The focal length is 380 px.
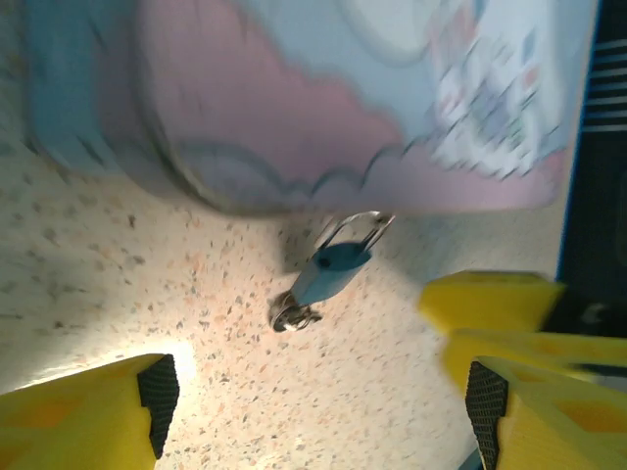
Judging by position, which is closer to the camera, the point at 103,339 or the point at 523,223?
the point at 103,339

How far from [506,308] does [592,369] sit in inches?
2.76

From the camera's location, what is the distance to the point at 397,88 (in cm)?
6.5

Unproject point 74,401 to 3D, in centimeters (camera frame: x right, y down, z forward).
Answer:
(-4.4, 3.1, 7.0)

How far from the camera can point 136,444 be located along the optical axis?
0.076m

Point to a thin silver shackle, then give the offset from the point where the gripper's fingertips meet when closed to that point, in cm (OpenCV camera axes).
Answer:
[378, 230], offset (3.1, -3.6, 9.6)

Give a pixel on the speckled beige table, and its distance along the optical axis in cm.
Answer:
(118, 284), 10.9 cm

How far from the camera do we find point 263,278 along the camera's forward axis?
0.482 ft

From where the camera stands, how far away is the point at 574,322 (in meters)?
0.171

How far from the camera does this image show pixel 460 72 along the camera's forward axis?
0.262 feet

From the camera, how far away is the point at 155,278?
116mm

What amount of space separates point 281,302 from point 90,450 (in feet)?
0.320

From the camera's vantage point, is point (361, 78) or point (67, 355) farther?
point (67, 355)

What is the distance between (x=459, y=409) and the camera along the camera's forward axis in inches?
12.67

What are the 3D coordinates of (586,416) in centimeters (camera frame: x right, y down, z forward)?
(5.0, 3.3, 6.9)

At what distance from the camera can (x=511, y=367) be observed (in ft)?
0.265

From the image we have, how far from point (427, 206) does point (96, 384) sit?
0.244 ft

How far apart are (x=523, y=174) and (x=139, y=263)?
0.119 metres

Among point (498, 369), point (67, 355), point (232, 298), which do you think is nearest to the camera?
point (498, 369)
